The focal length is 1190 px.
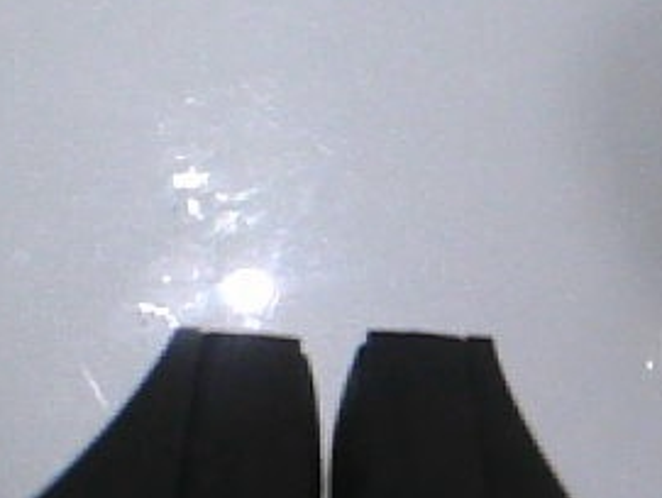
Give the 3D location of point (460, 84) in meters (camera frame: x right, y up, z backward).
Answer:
(0.051, 0.064, -0.463)

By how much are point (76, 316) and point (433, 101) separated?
157 millimetres

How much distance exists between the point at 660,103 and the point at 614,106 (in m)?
0.018

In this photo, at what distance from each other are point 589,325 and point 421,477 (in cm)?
32.4

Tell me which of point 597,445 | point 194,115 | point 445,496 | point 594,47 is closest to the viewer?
point 445,496

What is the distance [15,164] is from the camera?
43.0cm

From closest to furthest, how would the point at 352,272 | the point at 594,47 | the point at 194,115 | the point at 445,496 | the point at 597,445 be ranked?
the point at 445,496, the point at 597,445, the point at 352,272, the point at 194,115, the point at 594,47

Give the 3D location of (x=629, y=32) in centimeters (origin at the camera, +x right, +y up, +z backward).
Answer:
(12.1, 8.8, -48.1)

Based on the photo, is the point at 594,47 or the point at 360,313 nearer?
the point at 360,313

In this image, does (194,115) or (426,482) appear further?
(194,115)

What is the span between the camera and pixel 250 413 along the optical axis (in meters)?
0.102

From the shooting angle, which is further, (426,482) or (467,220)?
(467,220)

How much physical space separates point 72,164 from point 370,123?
11.1 centimetres

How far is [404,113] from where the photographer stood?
45.3cm

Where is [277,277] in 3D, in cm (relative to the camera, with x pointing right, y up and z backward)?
(-1.8, -1.0, -41.2)

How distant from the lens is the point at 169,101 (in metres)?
0.450

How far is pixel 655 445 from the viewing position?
38.6cm

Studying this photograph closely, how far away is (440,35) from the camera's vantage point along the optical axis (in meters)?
0.475

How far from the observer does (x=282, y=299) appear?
0.407 metres

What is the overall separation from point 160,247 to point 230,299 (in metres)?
0.032

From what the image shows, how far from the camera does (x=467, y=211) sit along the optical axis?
0.431 meters

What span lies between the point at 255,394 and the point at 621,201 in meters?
0.351

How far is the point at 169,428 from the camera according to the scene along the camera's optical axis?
0.098 meters
